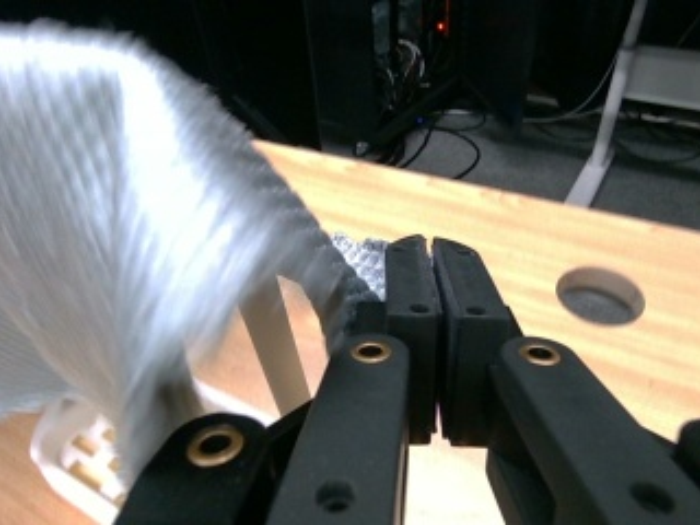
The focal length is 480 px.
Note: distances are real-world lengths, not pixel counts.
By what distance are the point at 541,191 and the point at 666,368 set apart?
1286mm

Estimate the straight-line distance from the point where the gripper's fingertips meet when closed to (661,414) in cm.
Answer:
17.9

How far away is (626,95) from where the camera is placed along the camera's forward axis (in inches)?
50.77

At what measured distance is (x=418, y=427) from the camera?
0.082 m

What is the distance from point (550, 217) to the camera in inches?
13.09

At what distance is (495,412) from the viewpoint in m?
0.073

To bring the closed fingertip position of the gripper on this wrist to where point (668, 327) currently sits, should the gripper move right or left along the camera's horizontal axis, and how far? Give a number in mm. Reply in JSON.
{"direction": "right", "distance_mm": 159}

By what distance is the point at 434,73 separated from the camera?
176.9 centimetres

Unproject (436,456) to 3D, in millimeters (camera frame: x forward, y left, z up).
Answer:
(216, -40, -89)

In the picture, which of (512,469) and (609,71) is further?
(609,71)

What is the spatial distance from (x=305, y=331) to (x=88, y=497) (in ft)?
0.415

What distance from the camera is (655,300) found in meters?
0.265

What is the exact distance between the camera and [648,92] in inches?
49.38

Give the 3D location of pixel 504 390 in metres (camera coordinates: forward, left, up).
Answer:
(0.068, -0.023, -0.019)

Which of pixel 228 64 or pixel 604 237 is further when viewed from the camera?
pixel 228 64

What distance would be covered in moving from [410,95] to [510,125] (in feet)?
1.375

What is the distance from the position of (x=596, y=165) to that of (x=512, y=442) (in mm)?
1546

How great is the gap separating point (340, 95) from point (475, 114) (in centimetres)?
59.5

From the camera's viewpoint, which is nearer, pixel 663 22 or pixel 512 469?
pixel 512 469

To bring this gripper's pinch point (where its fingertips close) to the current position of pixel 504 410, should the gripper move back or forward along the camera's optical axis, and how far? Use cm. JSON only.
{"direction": "back", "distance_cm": 4.3}

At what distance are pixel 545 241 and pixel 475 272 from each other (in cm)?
24.9

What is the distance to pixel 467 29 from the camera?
172.7 cm

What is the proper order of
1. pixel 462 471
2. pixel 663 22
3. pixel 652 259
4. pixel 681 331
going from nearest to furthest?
1. pixel 462 471
2. pixel 681 331
3. pixel 652 259
4. pixel 663 22

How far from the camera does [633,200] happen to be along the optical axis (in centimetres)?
132.1

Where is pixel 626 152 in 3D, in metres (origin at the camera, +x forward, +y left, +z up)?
(1.508, -0.923, 0.369)

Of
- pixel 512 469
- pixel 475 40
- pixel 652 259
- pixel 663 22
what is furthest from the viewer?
pixel 475 40

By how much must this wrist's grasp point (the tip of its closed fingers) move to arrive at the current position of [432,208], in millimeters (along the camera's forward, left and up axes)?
(246, -45, 47)
